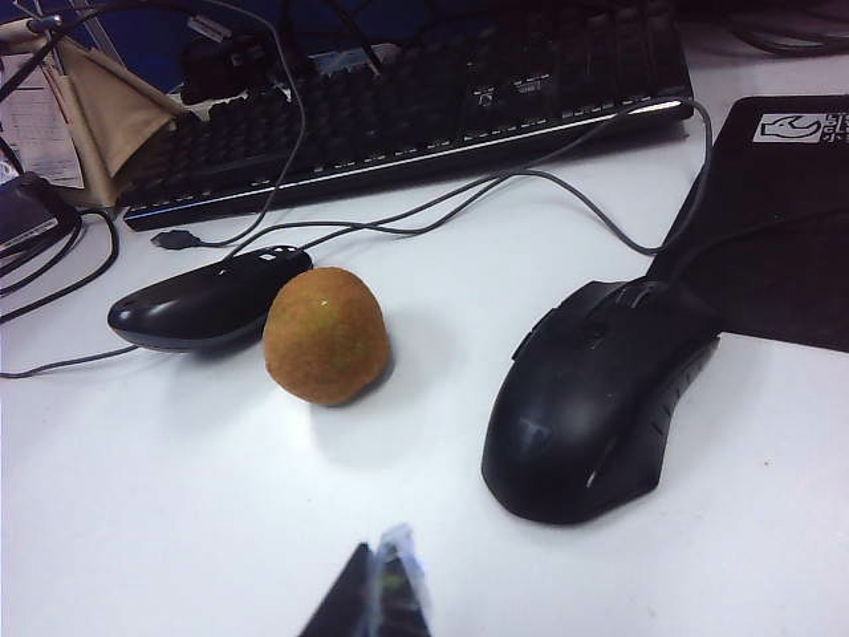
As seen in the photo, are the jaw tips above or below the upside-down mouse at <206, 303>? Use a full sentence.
The jaw tips appear below the upside-down mouse at <206, 303> in the photo.
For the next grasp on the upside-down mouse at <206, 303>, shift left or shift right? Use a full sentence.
To center on the upside-down mouse at <206, 303>, the arm must translate left.
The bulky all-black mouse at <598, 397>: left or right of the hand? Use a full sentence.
Relative to the gripper, the bulky all-black mouse at <598, 397> is on the right.
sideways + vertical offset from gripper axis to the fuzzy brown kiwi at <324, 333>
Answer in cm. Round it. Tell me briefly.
Move 4 cm left and 6 cm down.
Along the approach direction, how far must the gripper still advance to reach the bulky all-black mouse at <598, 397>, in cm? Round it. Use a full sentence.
Along where the gripper points, the separation between its tips and the bulky all-black mouse at <598, 397> is 10 cm.
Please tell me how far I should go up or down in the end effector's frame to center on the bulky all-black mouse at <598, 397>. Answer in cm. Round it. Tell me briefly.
You'd move 5 cm down.
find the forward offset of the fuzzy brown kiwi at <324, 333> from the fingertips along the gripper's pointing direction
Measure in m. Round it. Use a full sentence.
Projected onto the approach axis, the distance from the fingertips to the fuzzy brown kiwi at <324, 333> comes to 0.15 m.
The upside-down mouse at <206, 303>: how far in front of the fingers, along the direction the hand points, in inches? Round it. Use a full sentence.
The upside-down mouse at <206, 303> lies ahead of the gripper tips, along the gripper axis, by 8 in.
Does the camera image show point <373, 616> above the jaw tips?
No.
